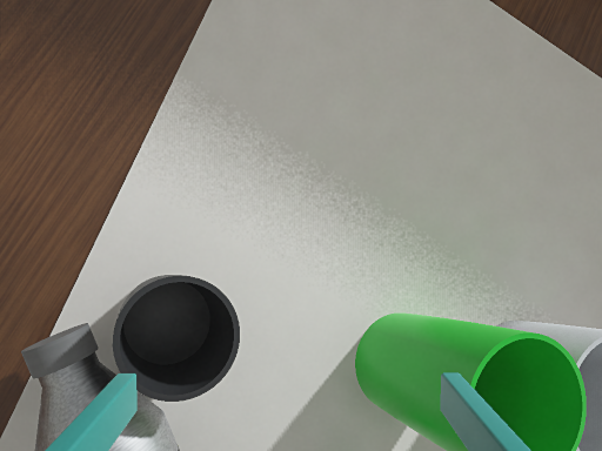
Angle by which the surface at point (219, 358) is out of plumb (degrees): 1
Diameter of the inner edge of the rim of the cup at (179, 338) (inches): 1.9
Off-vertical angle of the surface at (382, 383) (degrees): 2
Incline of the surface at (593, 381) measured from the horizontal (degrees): 88
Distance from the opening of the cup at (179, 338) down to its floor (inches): 2.3
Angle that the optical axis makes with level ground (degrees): 70
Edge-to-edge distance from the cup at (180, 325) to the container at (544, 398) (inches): 3.6
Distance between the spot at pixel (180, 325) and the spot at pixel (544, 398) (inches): 7.6
